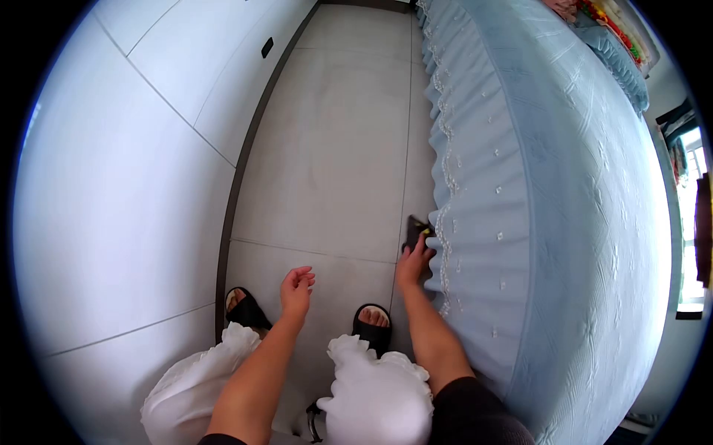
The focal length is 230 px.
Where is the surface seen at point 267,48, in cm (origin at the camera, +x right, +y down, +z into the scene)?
(-28.3, -53.2, 45.9)

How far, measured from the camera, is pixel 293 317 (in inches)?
15.04

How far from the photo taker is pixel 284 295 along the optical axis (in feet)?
1.401

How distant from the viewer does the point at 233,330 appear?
38.4 cm

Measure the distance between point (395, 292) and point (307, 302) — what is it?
27.3 cm

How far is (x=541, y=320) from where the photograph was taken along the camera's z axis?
0.204m

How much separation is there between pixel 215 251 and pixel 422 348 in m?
0.510

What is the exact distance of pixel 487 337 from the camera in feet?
0.943

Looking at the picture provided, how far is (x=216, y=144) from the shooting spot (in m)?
0.396

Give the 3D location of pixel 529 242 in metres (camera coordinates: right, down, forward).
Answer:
(0.227, 0.016, 0.254)

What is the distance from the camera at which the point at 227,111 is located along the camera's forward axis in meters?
0.406

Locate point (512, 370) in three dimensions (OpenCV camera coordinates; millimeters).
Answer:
(203, 192, 221)

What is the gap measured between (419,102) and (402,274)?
585 mm

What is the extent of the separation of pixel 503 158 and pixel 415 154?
0.388m

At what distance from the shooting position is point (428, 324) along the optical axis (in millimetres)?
379

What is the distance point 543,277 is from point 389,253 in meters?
0.462

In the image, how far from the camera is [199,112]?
31.0 centimetres

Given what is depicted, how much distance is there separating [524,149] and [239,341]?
60.6cm
